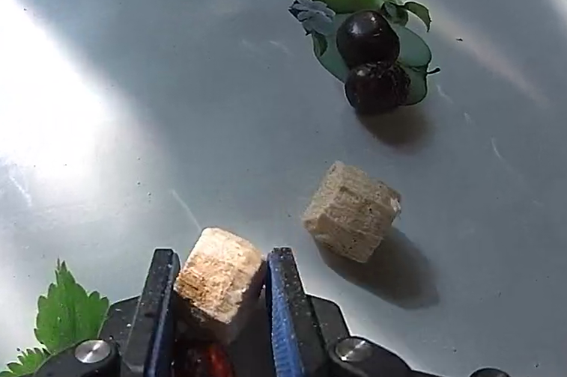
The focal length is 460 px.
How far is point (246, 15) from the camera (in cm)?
19.8
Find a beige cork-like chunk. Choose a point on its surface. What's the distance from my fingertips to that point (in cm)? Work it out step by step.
Where the fingertips would meet: pixel (222, 262), depth ≈ 13.1 cm
Beige cork-like chunk: pixel (352, 211), depth ≈ 12.1 cm
Ahead = object depth - fingertip depth = 12.1 - 13.1 = -1.0 cm
Right of the fingertips ≈ 3.5 cm
Down from the fingertips ≈ -1.6 cm
Total distance = √(ahead² + right² + down²) = √((-1.0)² + 3.5² + (-1.6)²) = 4.0 cm
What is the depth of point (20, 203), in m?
0.137
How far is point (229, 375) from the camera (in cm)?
9.9
